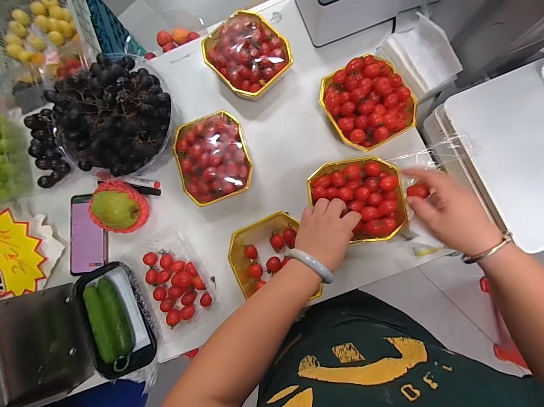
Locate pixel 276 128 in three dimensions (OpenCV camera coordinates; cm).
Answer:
(1.0, -15.1, 48.1)

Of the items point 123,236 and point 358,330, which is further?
point 123,236

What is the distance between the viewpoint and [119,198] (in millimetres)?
426

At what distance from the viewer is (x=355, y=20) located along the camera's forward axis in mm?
449

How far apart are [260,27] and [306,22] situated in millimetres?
103

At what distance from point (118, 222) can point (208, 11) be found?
1.66m

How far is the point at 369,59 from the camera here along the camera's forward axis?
41.8 centimetres

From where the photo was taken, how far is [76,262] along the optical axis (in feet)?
1.62

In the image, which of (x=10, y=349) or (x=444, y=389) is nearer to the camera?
(x=444, y=389)

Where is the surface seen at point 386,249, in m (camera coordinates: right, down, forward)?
(0.210, 0.085, 0.440)

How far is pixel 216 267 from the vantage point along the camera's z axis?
468mm

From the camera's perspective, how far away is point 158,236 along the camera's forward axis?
1.521ft

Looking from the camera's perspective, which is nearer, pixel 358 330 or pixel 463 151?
pixel 358 330

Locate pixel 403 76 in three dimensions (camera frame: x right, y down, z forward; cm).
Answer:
(23.3, -22.6, 42.4)

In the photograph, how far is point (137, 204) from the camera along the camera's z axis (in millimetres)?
440

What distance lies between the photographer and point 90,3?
967mm

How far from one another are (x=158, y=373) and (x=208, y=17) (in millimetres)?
1859

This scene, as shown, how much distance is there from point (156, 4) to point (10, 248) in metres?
1.59

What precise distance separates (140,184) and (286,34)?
432mm

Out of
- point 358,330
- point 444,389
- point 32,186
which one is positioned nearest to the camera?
point 444,389

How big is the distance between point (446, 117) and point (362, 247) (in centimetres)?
25.3

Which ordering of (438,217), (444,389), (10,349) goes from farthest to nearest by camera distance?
1. (10,349)
2. (438,217)
3. (444,389)

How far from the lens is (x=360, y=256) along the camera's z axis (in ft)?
1.44
